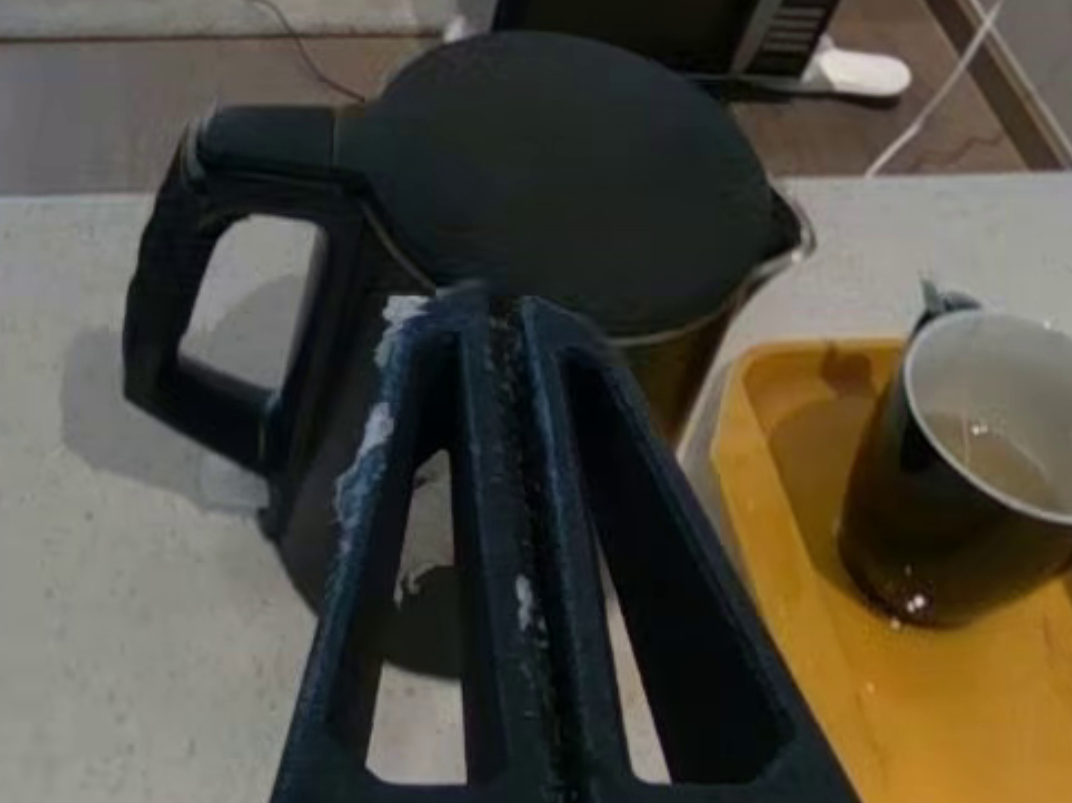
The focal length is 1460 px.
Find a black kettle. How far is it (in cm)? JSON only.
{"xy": [537, 170], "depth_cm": 39.6}
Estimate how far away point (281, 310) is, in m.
0.597
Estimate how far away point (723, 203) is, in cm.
40.5
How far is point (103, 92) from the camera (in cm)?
183.6
